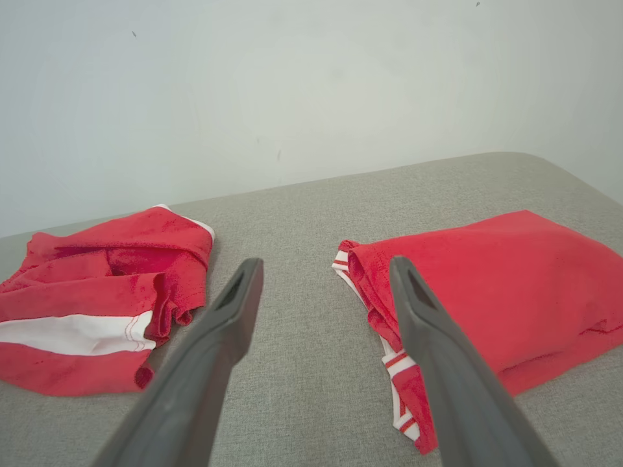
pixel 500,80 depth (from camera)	54.4 centimeters
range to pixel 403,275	9.8 centimeters
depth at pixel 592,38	49.8 centimeters
